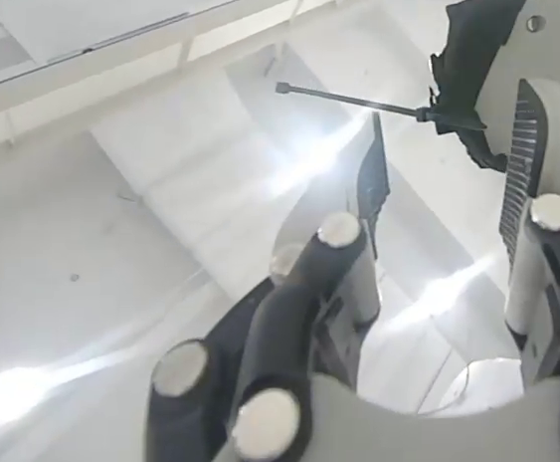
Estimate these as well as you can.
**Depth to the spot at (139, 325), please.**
It's 176.7 in away.

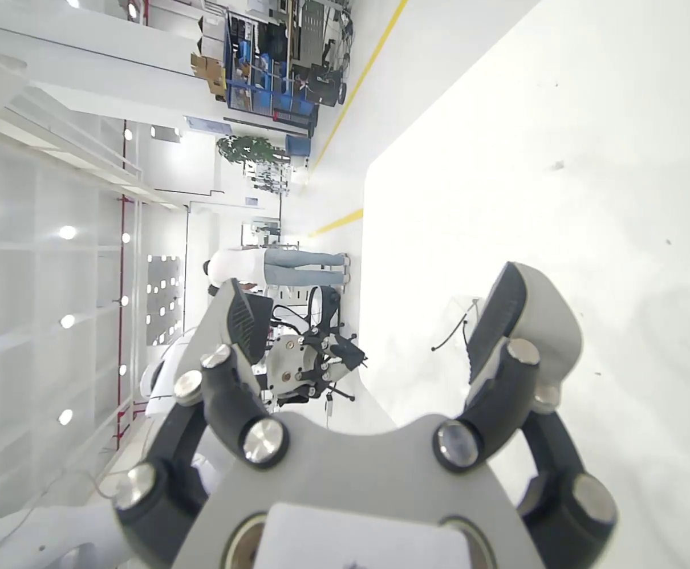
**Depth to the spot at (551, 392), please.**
It's 2.9 in away.

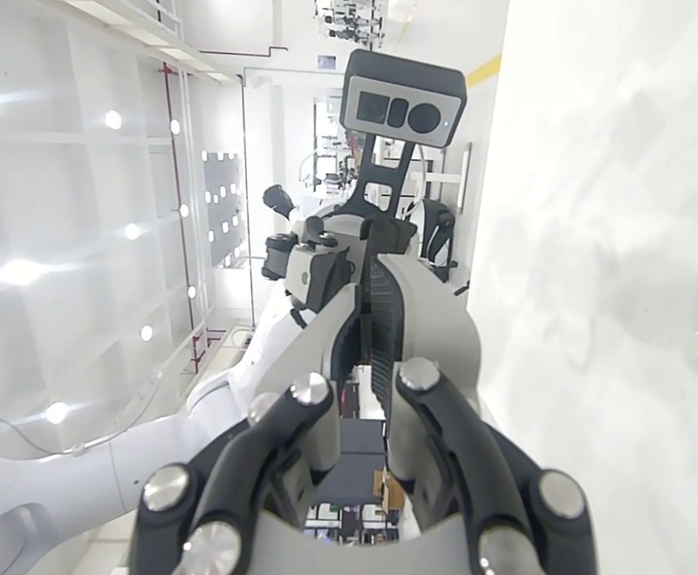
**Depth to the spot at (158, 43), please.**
It's 225.0 in away.

